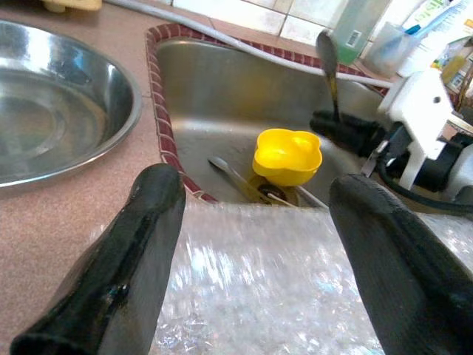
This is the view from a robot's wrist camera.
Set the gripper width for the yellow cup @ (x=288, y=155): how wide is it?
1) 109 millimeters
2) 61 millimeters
1
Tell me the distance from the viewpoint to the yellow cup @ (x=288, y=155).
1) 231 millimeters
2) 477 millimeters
2
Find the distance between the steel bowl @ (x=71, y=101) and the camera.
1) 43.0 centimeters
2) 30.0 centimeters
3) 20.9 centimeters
3
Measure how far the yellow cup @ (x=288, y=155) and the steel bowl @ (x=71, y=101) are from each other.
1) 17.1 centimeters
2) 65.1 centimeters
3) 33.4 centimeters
3
